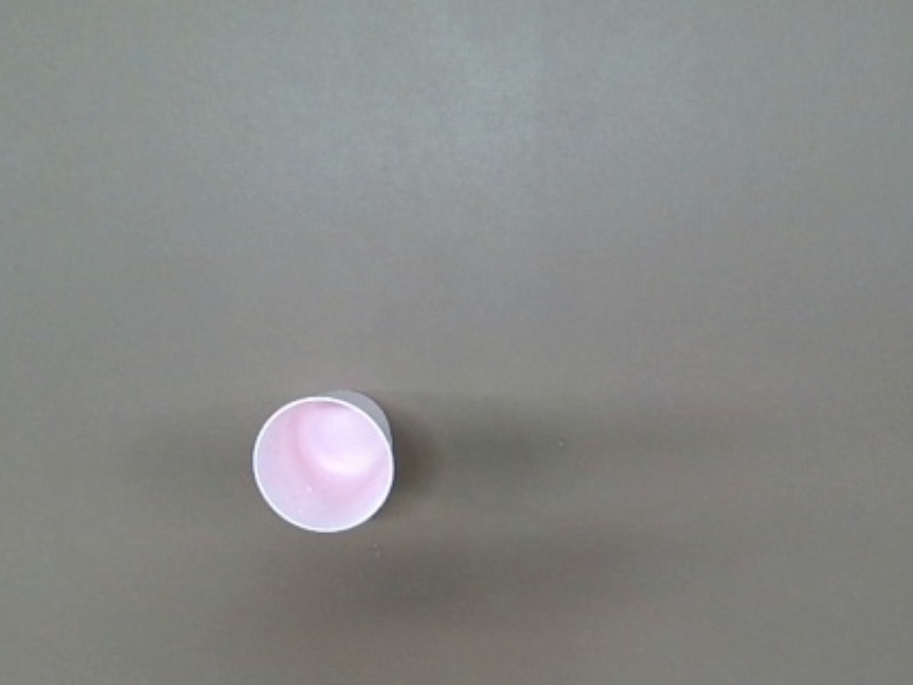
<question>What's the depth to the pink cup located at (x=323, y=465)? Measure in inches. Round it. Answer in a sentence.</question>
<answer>Measured from the camera, the pink cup located at (x=323, y=465) is 21 in away.</answer>
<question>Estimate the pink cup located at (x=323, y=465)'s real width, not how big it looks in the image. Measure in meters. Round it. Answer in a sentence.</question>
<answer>The physical width of the pink cup located at (x=323, y=465) comes out to 0.08 m.</answer>
